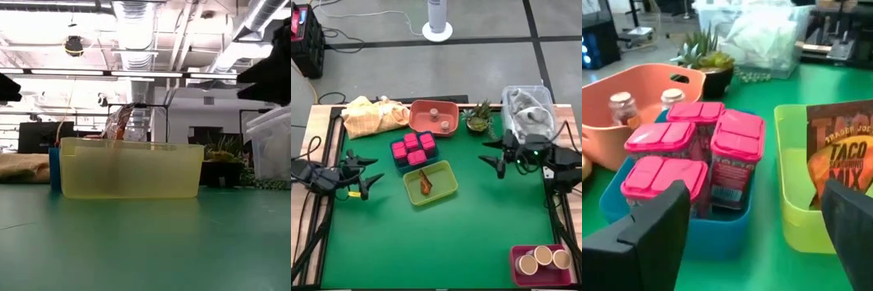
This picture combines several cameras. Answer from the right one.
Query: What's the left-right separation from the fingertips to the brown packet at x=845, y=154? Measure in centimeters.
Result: Right 10.0 centimeters
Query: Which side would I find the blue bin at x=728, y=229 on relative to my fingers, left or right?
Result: Left
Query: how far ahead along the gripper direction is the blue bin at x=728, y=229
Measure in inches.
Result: 3.2 inches
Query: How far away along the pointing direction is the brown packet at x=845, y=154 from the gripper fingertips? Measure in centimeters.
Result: 13.8 centimeters
